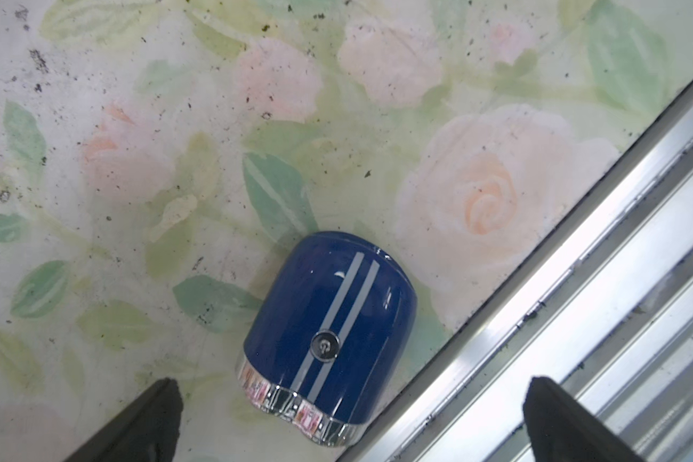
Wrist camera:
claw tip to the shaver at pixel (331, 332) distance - 2.8 cm
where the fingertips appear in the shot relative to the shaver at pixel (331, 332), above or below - below
